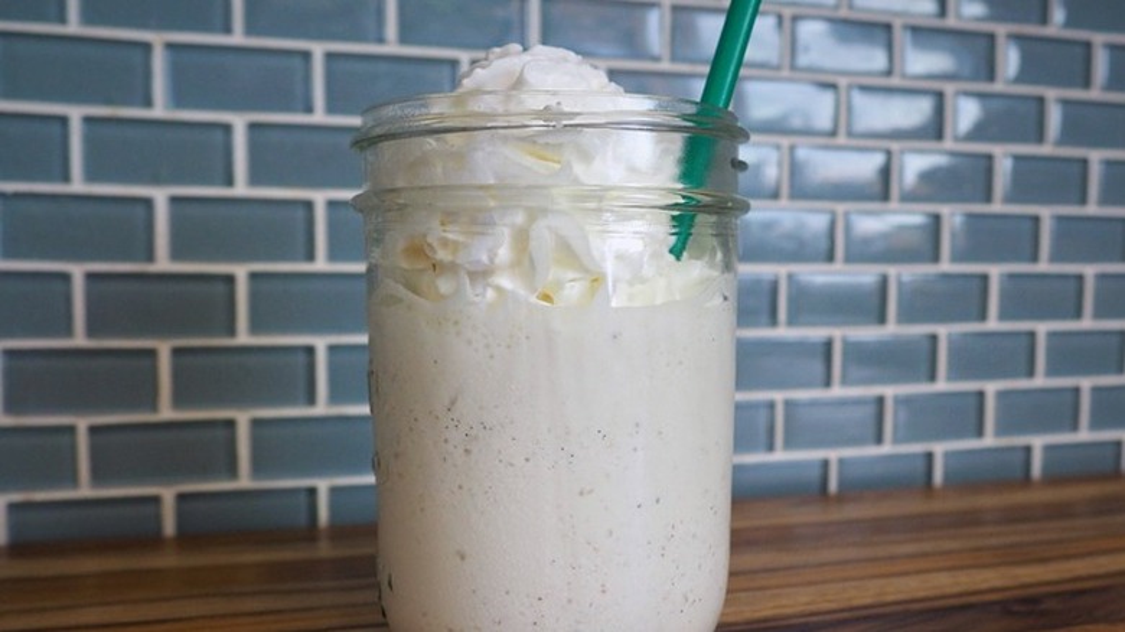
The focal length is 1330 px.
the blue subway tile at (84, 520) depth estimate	17 inches.
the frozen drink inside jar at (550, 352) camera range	11 inches.
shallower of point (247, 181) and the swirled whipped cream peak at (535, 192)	The swirled whipped cream peak at (535, 192).
